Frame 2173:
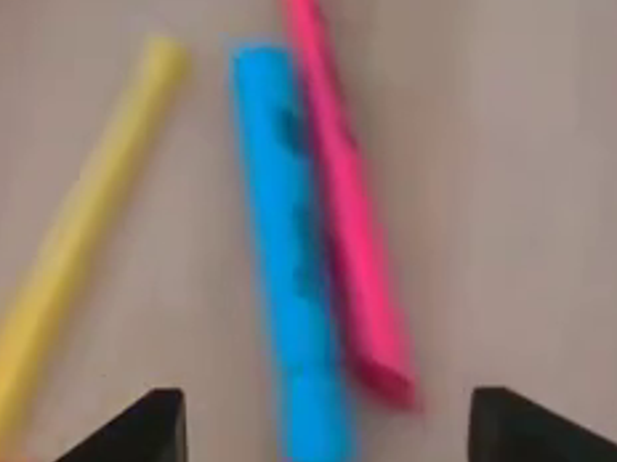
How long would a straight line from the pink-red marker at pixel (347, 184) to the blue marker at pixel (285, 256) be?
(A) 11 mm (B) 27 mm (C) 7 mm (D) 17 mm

B

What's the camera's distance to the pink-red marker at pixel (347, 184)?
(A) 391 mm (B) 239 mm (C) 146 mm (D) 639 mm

B

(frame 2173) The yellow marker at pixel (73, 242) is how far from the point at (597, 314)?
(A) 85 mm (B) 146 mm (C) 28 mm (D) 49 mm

B

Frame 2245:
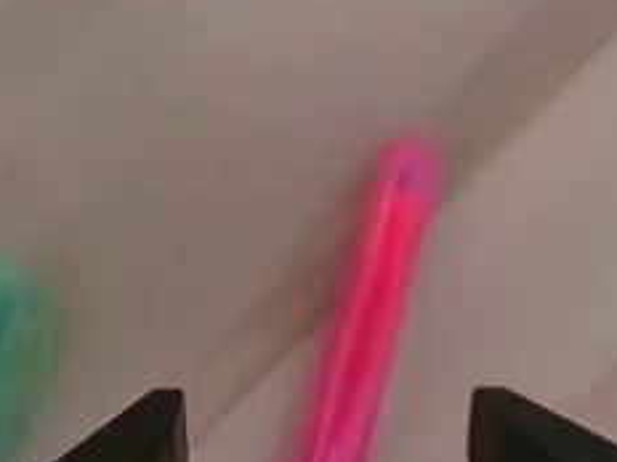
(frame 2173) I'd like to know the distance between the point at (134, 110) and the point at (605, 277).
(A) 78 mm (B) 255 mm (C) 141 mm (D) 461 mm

C

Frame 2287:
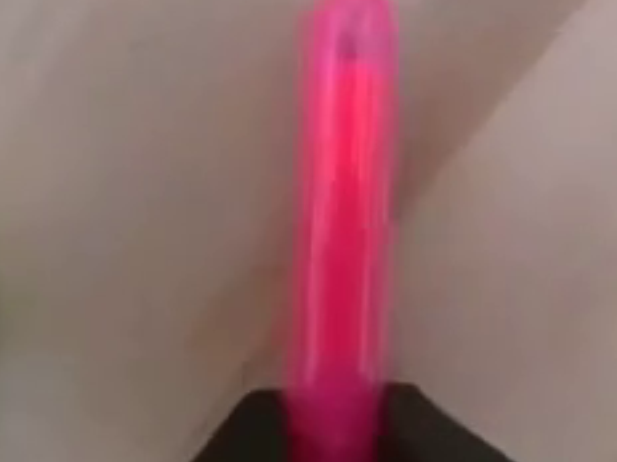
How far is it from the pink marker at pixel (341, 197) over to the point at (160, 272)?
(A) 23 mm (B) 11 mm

A

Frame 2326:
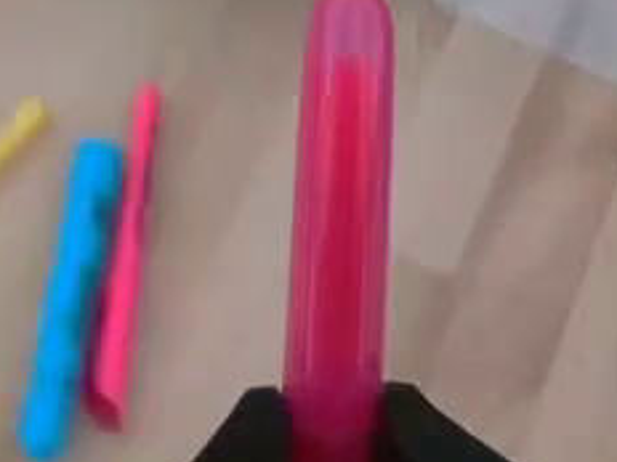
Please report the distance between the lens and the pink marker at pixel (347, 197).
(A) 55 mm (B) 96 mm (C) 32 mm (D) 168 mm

B

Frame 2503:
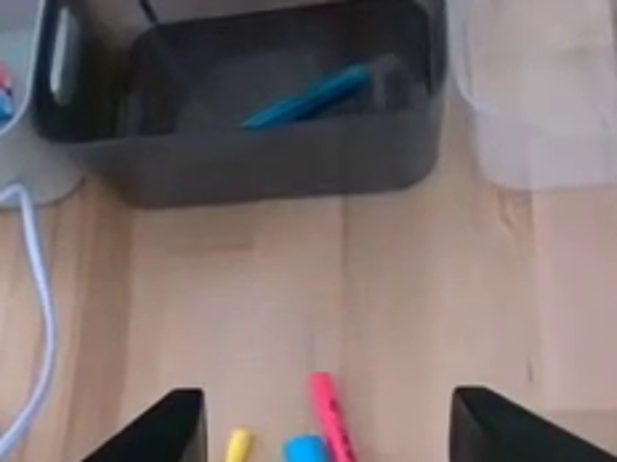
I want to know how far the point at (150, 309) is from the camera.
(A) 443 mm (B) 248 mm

A

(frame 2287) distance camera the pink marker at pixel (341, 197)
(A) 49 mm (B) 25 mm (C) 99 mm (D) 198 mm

C

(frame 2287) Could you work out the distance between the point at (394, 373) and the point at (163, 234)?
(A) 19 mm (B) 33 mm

B

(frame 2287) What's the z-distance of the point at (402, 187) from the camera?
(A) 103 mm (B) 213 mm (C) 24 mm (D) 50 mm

A

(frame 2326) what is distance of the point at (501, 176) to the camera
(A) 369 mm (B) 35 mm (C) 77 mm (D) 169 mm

A

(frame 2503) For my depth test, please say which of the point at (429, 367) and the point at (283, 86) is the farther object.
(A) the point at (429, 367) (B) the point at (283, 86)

B

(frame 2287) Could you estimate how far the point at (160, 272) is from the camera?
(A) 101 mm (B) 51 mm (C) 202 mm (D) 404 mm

A

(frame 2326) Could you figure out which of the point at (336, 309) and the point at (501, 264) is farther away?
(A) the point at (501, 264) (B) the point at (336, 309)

A

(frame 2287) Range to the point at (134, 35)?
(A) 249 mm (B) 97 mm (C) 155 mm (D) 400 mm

B

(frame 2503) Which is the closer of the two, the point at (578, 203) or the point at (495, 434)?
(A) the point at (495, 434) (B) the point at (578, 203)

A

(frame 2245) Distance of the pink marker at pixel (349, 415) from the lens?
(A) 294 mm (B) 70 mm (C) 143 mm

C

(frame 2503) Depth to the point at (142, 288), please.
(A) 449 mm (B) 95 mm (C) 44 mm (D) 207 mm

A

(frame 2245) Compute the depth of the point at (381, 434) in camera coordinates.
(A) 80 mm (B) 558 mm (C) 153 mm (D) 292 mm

C

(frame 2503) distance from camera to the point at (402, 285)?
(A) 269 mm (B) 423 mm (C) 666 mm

B

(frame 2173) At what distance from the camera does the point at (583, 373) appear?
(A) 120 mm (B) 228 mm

B

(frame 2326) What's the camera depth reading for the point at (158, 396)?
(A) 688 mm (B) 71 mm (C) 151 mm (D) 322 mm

D

